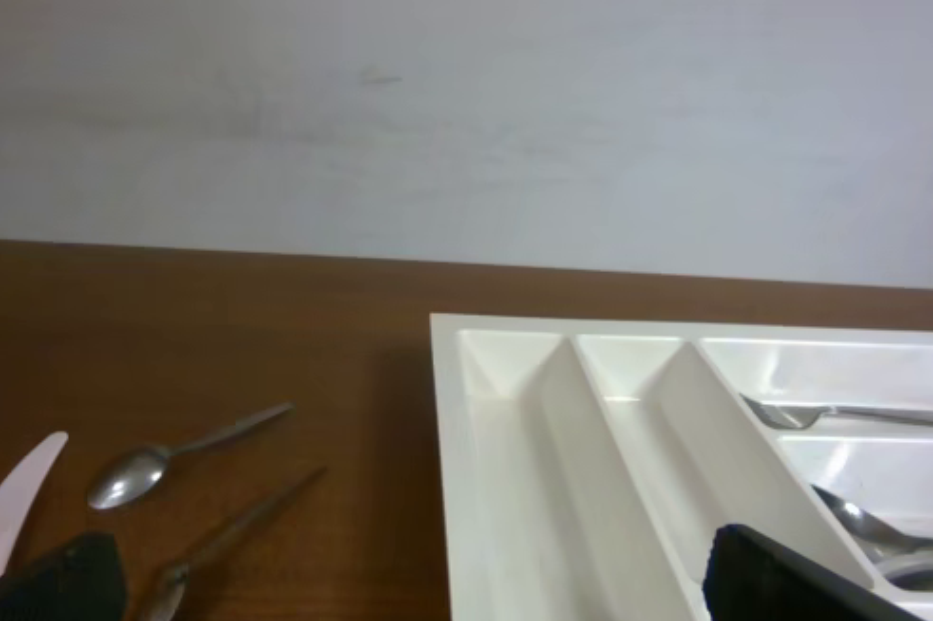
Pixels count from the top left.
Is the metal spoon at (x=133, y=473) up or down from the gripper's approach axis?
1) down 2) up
1
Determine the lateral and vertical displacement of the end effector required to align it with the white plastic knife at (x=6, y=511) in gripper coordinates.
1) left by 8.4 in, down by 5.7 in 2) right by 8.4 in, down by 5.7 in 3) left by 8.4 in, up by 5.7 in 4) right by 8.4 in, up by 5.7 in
1
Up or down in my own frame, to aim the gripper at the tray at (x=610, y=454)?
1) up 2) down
2
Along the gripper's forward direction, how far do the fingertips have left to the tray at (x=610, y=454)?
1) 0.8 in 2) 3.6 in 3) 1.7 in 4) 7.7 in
4
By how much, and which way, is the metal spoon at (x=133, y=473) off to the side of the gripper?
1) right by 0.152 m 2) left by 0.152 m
2
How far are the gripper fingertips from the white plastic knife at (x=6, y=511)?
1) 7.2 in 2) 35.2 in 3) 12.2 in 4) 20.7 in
3
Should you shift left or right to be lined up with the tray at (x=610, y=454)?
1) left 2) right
2
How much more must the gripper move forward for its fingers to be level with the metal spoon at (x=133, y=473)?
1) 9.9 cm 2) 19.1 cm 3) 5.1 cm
2
